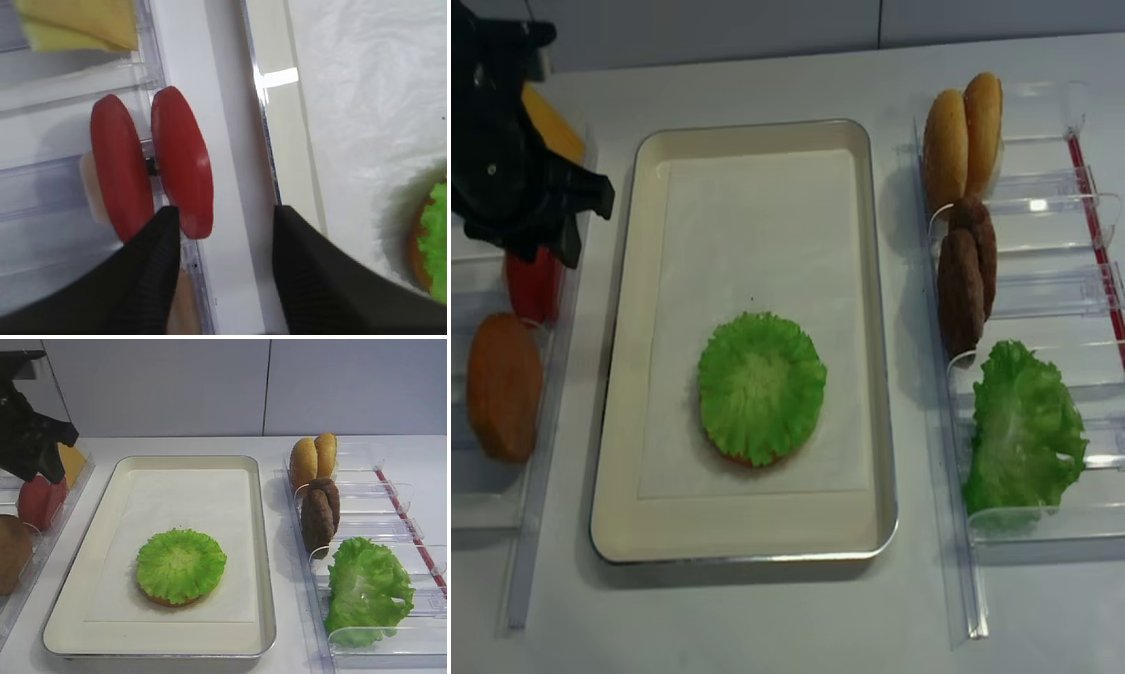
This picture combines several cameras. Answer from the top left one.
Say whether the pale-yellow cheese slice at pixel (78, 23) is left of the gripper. yes
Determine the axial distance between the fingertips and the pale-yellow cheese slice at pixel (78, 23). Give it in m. 0.07 m
